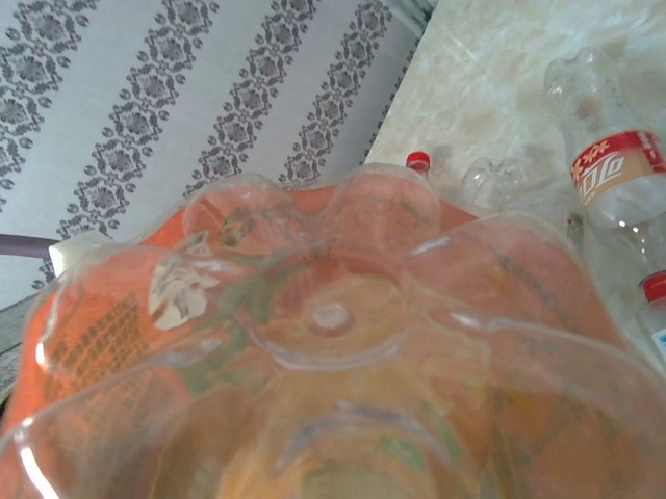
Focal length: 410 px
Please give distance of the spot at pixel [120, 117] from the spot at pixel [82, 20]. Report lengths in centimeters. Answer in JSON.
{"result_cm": 12.7}

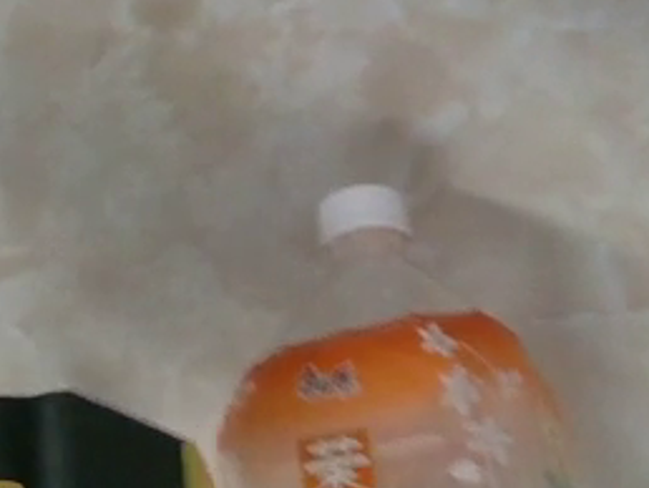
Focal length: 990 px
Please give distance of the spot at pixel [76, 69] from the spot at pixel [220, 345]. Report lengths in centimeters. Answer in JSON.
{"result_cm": 16.5}

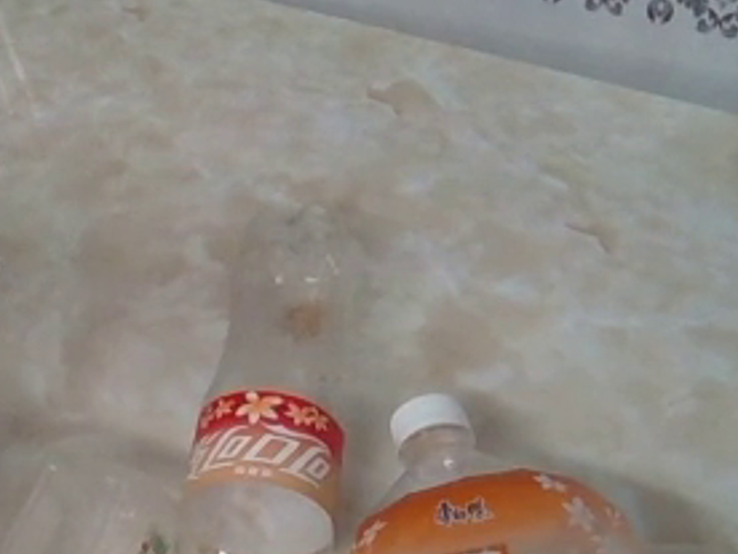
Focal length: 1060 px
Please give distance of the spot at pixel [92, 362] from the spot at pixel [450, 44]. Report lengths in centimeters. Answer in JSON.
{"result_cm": 30.5}

